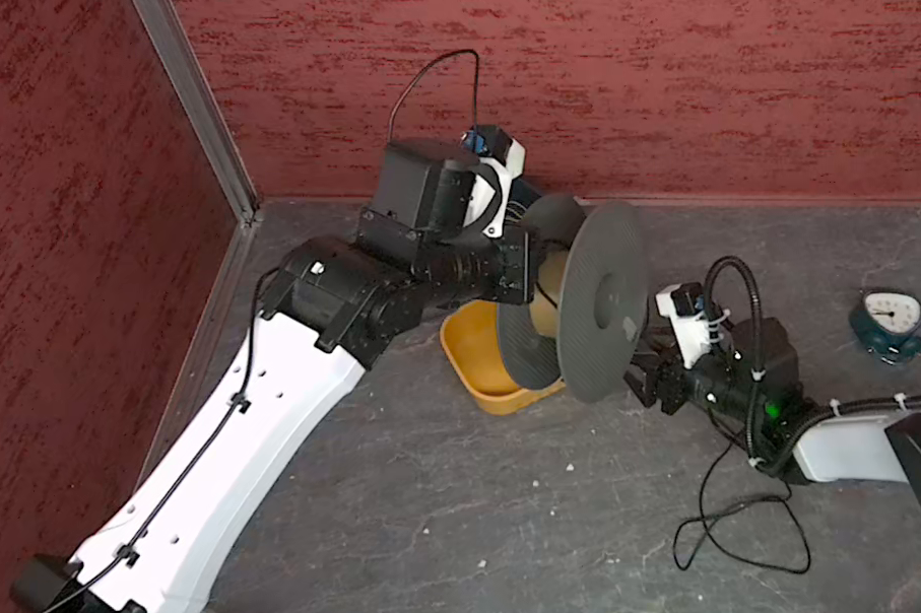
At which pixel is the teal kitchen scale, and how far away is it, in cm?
(886, 322), 104.1 cm
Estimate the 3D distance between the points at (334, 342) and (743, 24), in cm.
77.8
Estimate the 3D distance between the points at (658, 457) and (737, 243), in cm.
41.3
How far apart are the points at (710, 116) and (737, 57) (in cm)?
11.0
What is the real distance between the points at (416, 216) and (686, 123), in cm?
71.7
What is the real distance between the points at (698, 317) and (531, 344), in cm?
20.5
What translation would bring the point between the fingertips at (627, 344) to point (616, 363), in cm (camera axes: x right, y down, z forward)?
-1.5, 2.1, -3.0
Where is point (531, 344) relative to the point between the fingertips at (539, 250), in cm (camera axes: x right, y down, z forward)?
-0.8, 9.2, 0.6
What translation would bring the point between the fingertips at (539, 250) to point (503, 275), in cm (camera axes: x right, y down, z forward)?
-2.7, 2.4, -9.5
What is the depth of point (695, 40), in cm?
101.9
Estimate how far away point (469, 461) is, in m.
0.948
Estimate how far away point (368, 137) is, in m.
1.175
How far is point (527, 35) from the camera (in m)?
1.017
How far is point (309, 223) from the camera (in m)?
1.218
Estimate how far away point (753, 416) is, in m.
0.755
